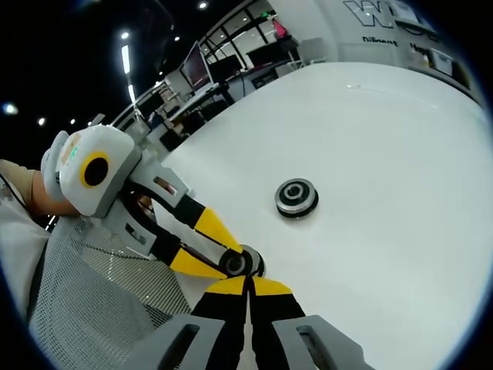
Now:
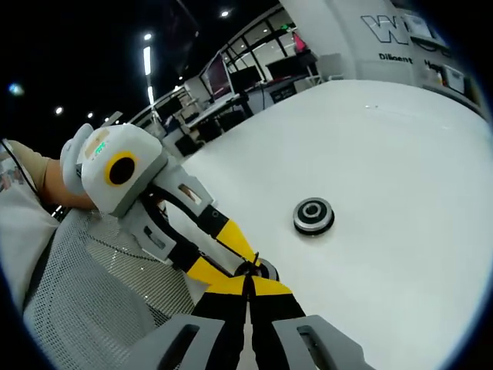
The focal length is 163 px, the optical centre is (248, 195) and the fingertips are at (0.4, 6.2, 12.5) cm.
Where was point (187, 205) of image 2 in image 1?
[163, 197]
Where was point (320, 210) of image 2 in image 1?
[302, 191]
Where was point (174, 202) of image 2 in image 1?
[152, 196]
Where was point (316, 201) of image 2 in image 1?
[298, 182]
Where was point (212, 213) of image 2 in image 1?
[188, 203]
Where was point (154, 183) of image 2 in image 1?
[130, 179]
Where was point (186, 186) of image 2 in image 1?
[161, 178]
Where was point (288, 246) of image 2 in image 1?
[272, 230]
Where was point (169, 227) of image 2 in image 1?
[152, 222]
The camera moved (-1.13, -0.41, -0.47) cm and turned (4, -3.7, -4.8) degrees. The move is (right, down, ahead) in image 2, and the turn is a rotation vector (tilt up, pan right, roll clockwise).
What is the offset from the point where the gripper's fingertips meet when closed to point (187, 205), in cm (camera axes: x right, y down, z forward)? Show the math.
Same point in image 1: (163, 197)
Lens distortion: too large to triangulate
Depth ≈ 13.2 cm
Right of the camera ≈ -5.2 cm
Down from the camera ≈ 0.8 cm
From the fingertips = (right, down, depth) - fingertips = (-5.2, 0.8, 13.2) - (0.4, 6.2, 12.5) = (-5.6, -5.4, 0.7) cm
Would closing now pinch that exact spot? no
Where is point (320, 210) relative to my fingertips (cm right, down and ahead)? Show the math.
Same point in image 1: (302, 191)
Lens distortion: small
Corrected for the turn = (302, 191) rotated by (-4, 3.7, 4.8) degrees = (314, 208)
Parallax in x = 314 - 320 = -6 px, too small to triangulate
Depth ≈ 14.9 cm
Right of the camera ≈ 7.1 cm
Down from the camera ≈ 1.5 cm
From the fingertips = (right, down, depth) - fingertips = (7.1, 1.5, 14.9) - (0.4, 6.2, 12.5) = (6.7, -4.7, 2.4) cm
Would closing now pinch that exact spot? no
